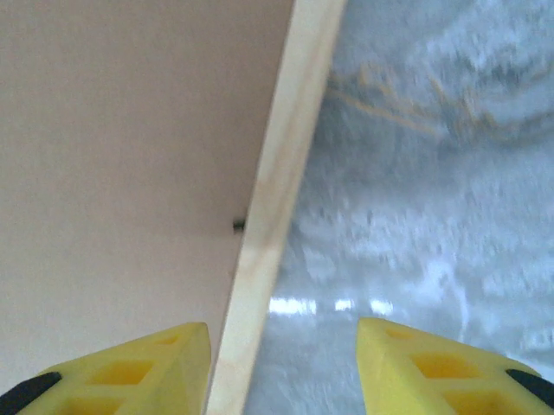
Input: Is the spot at (433, 144) more in the foreground than the spot at (127, 326)? Return JSON.
Output: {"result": true}
Input: Depth of the spot at (35, 28) from the viewer in millimeters? Return JSON.
Output: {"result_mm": 118}
Input: If I drew a straight line from the spot at (273, 96) to the spot at (61, 73), how long would it be in millimeters? Return JSON.
Output: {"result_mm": 77}
Input: Estimate the real-world distance between the spot at (127, 326) and the spot at (354, 242). I need it in millimeters. Return JSON.
Output: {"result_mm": 103}
Input: Estimate the distance between the camera and the spot at (273, 96). I need it in millimeters. Return JSON.
Output: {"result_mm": 117}
Input: Depth to the spot at (61, 73), please. I need it in millimeters. Return JSON.
Output: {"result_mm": 121}
Input: Can you estimate how far the spot at (35, 28) is from the spot at (433, 144) in millimeters? Return JSON.
Output: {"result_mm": 149}
Input: What's the z-distance of the spot at (153, 47) from the camera in millimeters? Return JSON.
Output: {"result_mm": 117}
